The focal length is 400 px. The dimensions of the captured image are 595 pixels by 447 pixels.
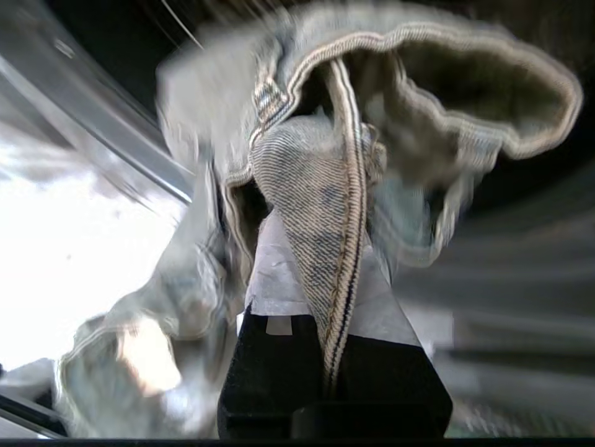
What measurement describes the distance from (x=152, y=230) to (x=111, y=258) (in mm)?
95

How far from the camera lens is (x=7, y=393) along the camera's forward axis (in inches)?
19.07

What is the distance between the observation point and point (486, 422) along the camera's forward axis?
0.66 metres

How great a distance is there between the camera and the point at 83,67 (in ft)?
1.28

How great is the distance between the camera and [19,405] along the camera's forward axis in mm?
467

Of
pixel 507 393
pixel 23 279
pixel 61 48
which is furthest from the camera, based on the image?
pixel 23 279

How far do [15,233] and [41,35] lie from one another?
0.53m

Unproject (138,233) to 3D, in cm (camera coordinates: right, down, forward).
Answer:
(-31.4, 1.8, 77.4)

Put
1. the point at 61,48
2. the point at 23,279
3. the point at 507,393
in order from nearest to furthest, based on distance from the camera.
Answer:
the point at 61,48 → the point at 507,393 → the point at 23,279

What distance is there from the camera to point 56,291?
2.394 ft

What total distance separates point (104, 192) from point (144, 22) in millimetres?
485

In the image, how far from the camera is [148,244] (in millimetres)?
769

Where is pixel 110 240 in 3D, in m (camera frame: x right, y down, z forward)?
(-0.366, 0.033, 0.766)

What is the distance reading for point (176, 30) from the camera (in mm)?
416

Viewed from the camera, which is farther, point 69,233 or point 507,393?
point 69,233

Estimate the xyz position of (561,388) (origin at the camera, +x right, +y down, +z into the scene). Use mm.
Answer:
(275, 172, 432)

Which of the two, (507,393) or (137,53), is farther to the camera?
(507,393)

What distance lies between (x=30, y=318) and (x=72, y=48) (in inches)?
22.13

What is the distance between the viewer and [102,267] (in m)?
0.75

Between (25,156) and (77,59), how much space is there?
54.6 centimetres

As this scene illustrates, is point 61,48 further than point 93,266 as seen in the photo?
No

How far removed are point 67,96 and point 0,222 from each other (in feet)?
1.62

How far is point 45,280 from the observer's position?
73.4cm
